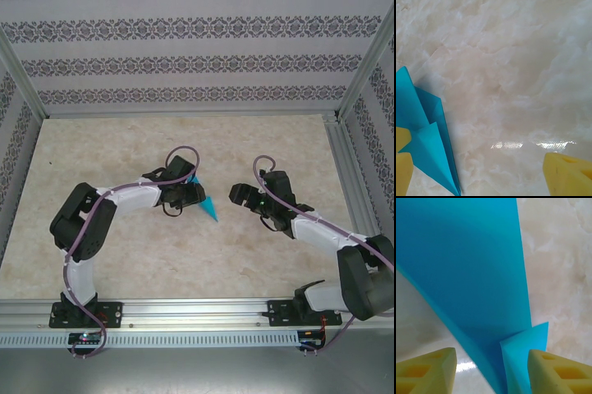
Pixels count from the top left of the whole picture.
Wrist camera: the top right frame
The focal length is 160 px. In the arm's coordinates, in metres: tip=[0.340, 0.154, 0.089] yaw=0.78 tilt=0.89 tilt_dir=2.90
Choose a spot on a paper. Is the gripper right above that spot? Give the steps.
Paper: at (424, 143)
Spot straight below the gripper: (522, 153)
Offset right in the picture ~ -0.118 m
Offset up in the picture ~ 0.011 m
Picture right, in the arm's axes = (cos(yaw), sin(yaw)) = (cos(0.78), sin(0.78)) = (0.711, 0.703)
Picture up, in the arm's axes = (-sin(yaw), cos(yaw)) = (-0.703, 0.711)
Move = offset right * picture right + offset up * picture up = -0.118 * (0.711, 0.703) + 0.011 * (-0.703, 0.711) = (-0.092, -0.075) m
Target = tip + move = (0.340, 0.154) + (-0.092, -0.075) = (0.248, 0.079) m
Length of the move = sqrt((-0.092)**2 + (-0.075)**2) = 0.119 m
Lined up (within 0.02 m)? 0.119 >= 0.02, so no
